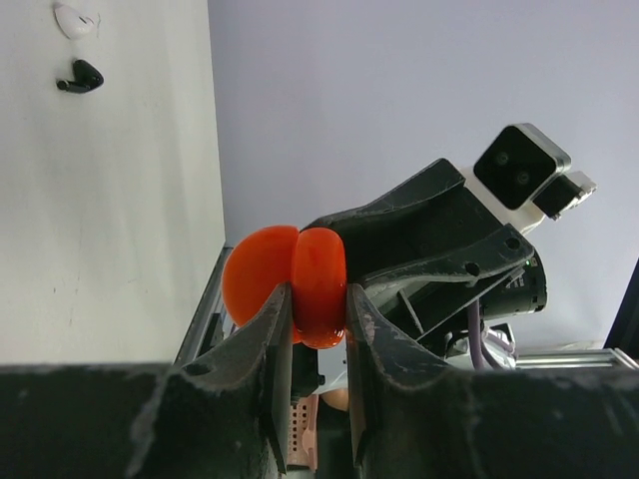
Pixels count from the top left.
What's the depth of the spot at x=539, y=70 in this frame? (in inches)
26.5
What's the depth of the spot at x=380, y=28 in this frame? (in inches)
25.2
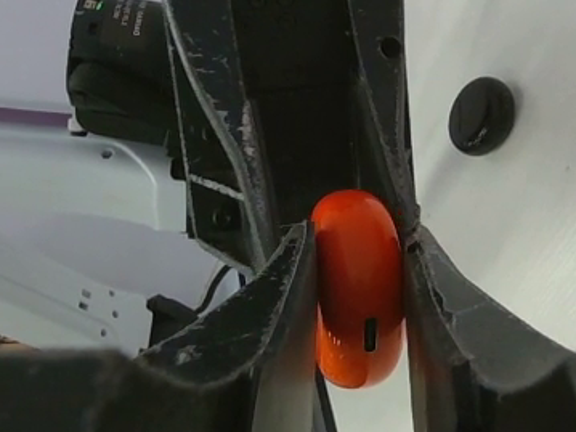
What's the depth of the spot at x=178, y=241 in this frame? (in inches)
35.4
What's the depth of the spot at x=44, y=187 in this frame? (in inches)
13.8
